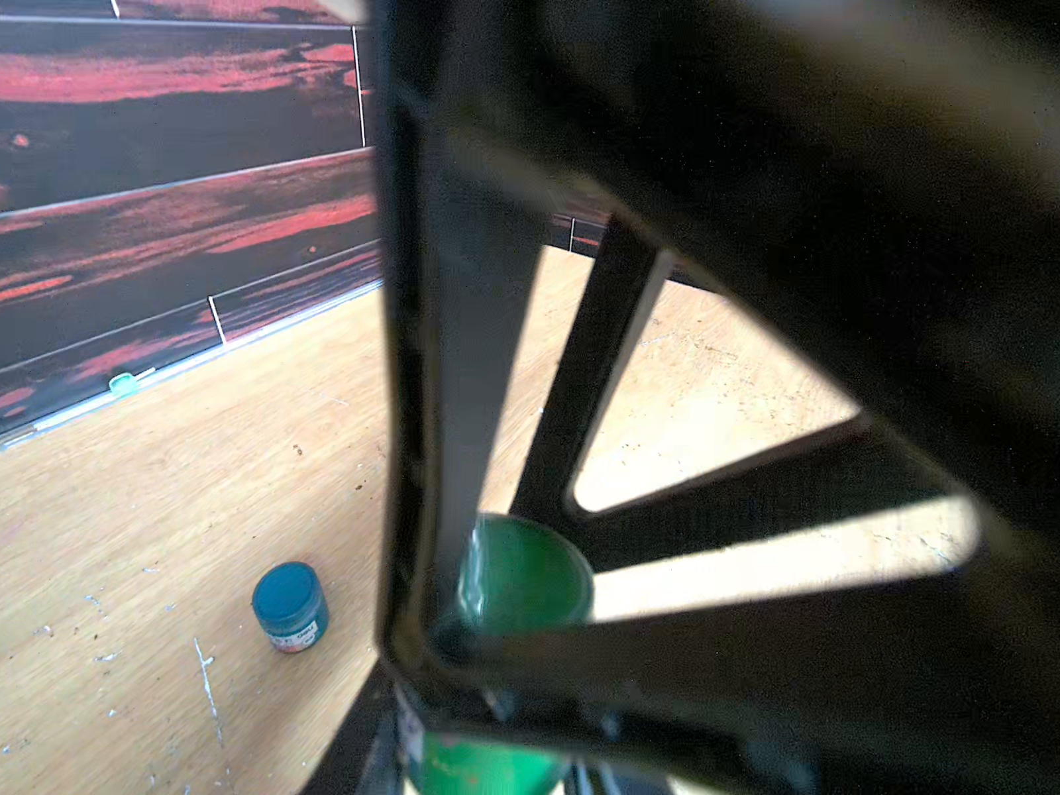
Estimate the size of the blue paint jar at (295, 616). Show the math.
Actual size ≈ 4.3 cm
Edge pixels: (273, 568), (309, 645)
Size in pixels = √((309 − 273)² + (645 − 568)²) = 85 px
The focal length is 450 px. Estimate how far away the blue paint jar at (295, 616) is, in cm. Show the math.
Distance = focal length × actual size / size in pixels = 450 × 4.3 / 85 = 22.8 cm
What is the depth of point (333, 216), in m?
0.538
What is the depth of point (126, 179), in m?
0.373
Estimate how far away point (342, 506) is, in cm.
31.8
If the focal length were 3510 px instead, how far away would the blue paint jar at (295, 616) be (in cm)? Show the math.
Distance = focal length × actual size / size in pixels = 3510 × 4.3 / 85 = 177.6 cm
